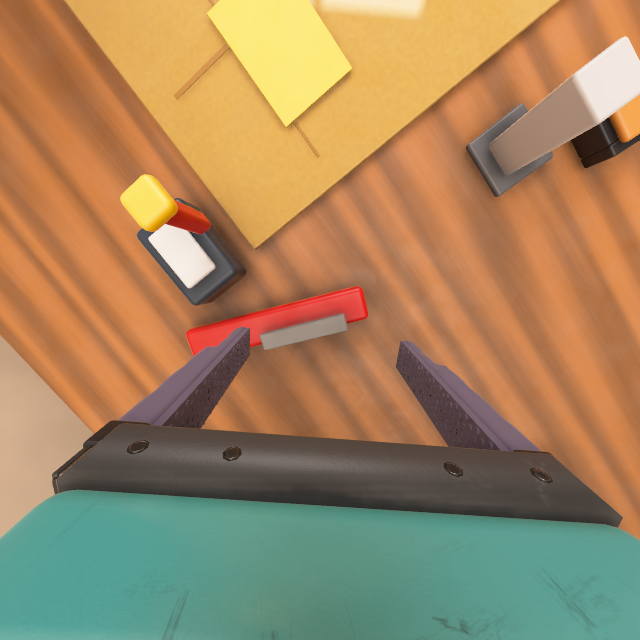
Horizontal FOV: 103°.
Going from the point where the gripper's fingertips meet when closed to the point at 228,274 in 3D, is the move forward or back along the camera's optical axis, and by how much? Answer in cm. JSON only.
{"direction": "forward", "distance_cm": 3.8}

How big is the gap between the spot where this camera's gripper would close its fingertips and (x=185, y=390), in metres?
0.115

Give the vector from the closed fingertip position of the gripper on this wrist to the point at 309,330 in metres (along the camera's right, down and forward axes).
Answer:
(-0.014, -0.012, 0.048)

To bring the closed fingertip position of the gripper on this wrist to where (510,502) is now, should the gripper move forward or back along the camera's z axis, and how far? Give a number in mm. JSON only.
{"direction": "back", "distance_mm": 148}

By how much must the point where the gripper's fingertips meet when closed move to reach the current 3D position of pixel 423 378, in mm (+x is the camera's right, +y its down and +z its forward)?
(61, 14, -49)

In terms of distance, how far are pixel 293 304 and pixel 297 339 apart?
3.7 cm

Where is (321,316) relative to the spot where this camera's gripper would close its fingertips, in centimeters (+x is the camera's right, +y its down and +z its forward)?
(-0.2, -2.7, 5.7)

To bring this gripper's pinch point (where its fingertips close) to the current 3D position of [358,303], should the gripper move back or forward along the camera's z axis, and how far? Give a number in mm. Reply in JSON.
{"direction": "forward", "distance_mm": 53}

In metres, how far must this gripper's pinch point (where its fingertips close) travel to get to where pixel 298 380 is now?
0.113

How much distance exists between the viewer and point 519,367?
0.288m

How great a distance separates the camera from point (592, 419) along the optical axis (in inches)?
11.61

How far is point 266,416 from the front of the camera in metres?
0.314

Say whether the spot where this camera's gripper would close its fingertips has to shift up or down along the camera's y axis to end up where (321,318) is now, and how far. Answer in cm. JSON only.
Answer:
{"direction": "up", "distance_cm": 2.4}

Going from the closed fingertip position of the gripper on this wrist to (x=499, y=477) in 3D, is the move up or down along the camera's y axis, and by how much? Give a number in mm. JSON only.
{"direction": "down", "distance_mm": 18}

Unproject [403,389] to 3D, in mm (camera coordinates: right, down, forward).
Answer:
(99, 82, 299)

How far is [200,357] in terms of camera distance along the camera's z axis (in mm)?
141

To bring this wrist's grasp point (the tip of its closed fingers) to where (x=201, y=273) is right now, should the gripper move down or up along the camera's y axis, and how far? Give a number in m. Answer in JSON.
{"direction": "up", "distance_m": 0.067}

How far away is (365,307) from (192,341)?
191 millimetres

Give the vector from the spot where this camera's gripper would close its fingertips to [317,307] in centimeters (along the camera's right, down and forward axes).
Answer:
(-0.6, -3.6, 5.5)

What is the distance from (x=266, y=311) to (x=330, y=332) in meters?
0.072
